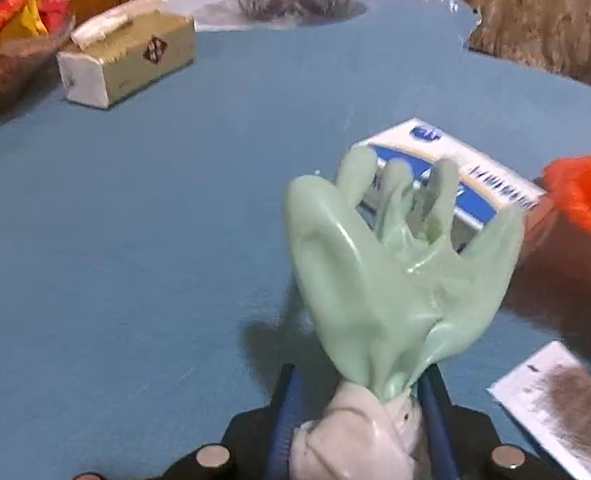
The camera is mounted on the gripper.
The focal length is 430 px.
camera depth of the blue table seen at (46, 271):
8.4 inches
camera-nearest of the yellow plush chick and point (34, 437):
yellow plush chick not visible
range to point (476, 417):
3.3 inches
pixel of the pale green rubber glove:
(393, 278)
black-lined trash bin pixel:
not in view
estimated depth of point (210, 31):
19.0 inches
